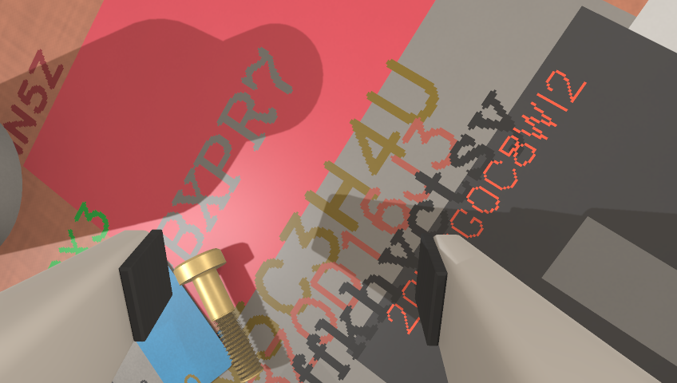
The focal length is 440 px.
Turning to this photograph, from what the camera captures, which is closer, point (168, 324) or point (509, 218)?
point (509, 218)

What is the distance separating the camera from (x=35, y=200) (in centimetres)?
16.1

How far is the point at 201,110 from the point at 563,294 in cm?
12.0

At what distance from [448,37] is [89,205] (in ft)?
0.435

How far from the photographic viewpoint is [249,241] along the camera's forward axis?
0.139 m

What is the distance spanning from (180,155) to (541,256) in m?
0.114

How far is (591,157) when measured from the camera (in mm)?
113

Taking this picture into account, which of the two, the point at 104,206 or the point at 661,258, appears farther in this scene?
the point at 104,206

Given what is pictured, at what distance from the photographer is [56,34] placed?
6.19 inches

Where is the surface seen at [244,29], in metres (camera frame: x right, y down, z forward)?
(-0.030, -0.051, 0.138)

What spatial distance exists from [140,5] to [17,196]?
0.276 ft

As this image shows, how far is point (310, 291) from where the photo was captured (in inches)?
5.26

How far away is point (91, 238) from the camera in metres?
0.155

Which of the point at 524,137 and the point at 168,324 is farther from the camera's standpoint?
the point at 168,324

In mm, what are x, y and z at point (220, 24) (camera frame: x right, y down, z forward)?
(-38, -54, 140)

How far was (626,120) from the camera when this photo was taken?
111 millimetres

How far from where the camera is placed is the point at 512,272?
118 mm
